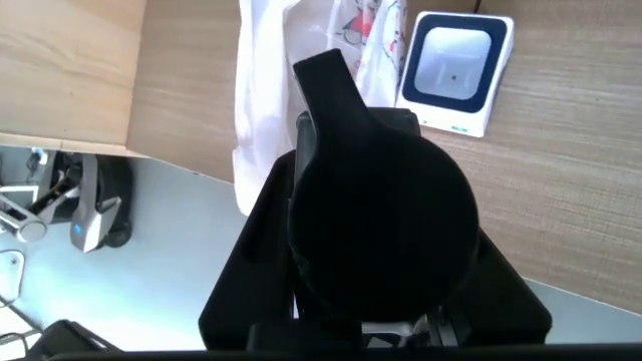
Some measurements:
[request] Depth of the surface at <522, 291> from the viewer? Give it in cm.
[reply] 7.3 centimetres
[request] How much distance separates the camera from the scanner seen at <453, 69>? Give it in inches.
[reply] 12.7 inches
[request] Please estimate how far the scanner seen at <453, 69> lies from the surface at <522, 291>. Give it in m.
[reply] 0.296 metres
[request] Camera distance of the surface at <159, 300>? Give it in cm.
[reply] 164.5 centimetres
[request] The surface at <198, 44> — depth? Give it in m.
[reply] 0.571 metres
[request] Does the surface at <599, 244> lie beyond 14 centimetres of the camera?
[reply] Yes
